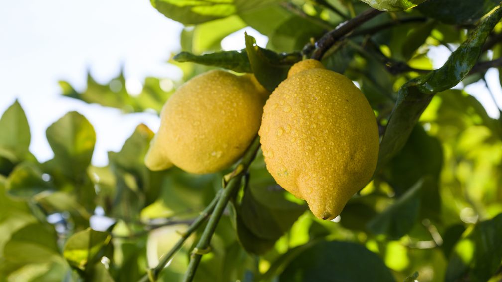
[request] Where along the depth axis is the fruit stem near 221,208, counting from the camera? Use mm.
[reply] Maybe 459 mm.
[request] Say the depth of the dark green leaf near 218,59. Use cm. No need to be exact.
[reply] The camera is 44 cm from the dark green leaf near 218,59.
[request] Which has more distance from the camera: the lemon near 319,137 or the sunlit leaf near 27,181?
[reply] The farther one is the sunlit leaf.
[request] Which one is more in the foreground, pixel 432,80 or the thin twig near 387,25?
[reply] Pixel 432,80 is nearer the lens.
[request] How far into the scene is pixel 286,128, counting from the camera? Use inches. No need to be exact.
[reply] The camera is 16 in from pixel 286,128.
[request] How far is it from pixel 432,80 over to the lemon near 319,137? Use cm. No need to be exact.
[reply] Best guess: 7 cm.
